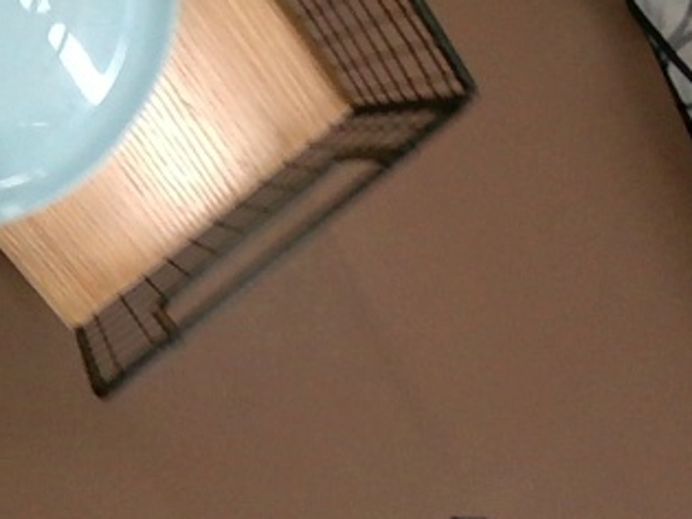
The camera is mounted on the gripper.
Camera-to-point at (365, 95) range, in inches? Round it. 16
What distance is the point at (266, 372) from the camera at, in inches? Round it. 21
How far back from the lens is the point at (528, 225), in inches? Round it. 23
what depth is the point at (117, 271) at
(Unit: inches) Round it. 15
